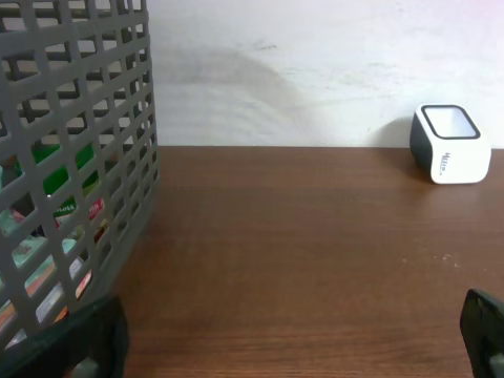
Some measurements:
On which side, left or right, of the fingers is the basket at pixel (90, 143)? Left
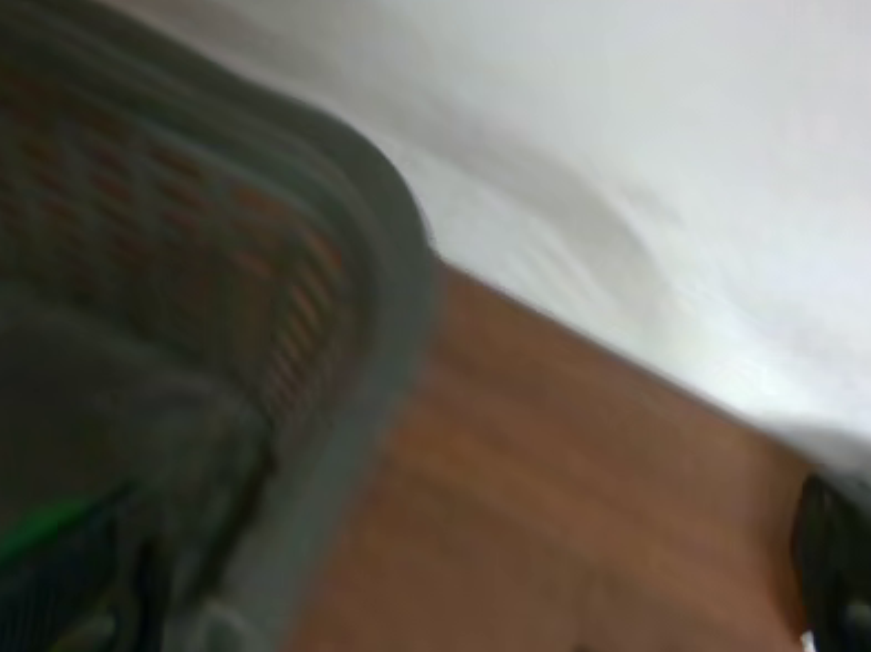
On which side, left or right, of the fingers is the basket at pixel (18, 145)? Left
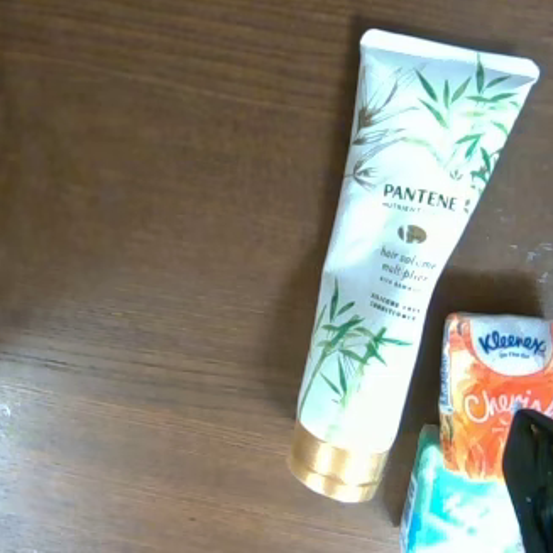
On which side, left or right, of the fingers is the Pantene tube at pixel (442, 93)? Right
